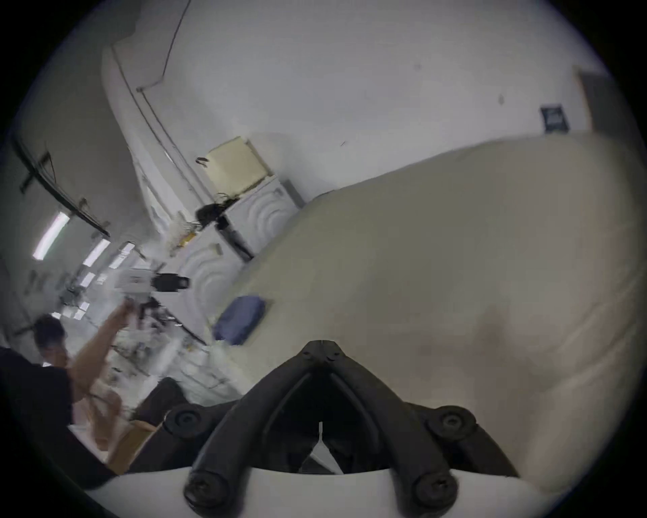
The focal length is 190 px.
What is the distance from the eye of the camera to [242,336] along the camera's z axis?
48.1cm

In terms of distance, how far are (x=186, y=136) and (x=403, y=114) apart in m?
2.181

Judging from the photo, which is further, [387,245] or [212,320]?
[212,320]

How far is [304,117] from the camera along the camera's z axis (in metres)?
1.047

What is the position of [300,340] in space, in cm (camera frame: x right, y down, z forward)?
(-4.9, 17.1, 38.2)

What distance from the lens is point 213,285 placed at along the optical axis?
101.9cm

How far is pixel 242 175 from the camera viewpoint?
1.342 meters

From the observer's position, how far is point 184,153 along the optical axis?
4.988 feet

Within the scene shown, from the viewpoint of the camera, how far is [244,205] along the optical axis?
47.36 inches

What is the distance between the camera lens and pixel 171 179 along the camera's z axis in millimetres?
1485

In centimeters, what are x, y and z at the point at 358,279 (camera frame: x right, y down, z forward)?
(8.1, 4.5, 43.5)

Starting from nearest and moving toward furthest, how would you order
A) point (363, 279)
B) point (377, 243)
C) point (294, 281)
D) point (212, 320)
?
point (363, 279) < point (377, 243) < point (294, 281) < point (212, 320)

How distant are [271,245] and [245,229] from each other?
0.272 meters

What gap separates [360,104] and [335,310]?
42.81 inches

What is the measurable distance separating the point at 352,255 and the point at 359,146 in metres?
0.863

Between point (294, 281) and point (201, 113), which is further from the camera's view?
point (201, 113)

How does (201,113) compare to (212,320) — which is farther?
(201,113)

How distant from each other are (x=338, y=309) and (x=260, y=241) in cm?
101.8

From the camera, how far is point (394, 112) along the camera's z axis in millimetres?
787

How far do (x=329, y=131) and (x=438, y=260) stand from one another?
1.108 m

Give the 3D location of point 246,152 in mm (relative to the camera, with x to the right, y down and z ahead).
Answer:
(-643, -892, 1367)

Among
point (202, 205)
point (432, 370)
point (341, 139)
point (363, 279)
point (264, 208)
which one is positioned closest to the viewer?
point (432, 370)

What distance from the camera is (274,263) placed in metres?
0.826
